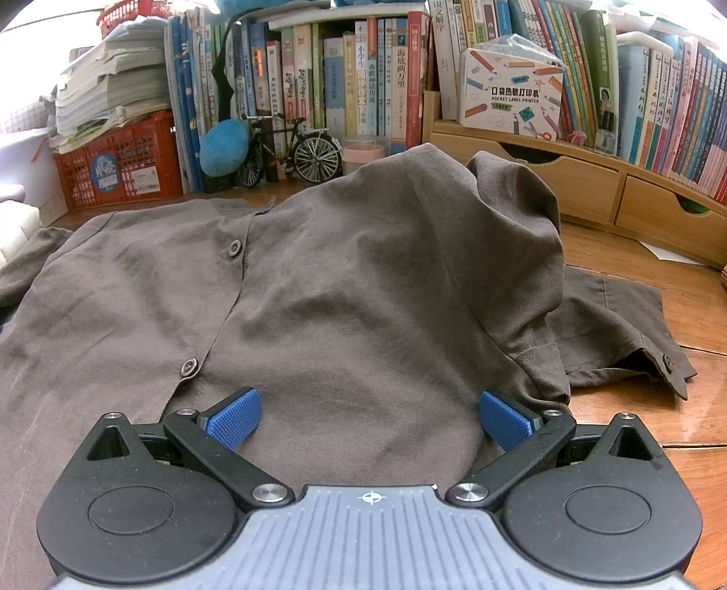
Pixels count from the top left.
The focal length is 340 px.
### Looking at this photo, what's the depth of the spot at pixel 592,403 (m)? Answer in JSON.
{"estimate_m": 0.153}

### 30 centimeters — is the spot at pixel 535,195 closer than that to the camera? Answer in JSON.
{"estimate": true}

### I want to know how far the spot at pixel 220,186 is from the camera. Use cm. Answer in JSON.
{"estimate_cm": 42.5}

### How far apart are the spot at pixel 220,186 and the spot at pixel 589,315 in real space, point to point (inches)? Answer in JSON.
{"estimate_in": 18.3}

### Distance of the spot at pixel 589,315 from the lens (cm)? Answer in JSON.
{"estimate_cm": 17.8}

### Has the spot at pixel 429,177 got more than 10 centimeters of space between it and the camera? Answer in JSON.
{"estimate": true}

